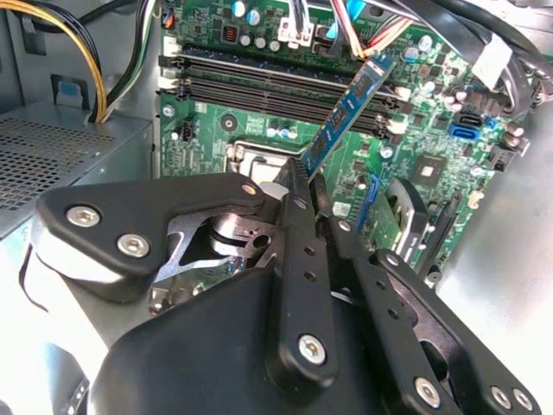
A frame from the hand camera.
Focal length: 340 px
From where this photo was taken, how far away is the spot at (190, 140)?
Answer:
around 0.250 metres
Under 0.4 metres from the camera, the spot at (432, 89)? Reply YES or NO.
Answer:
YES
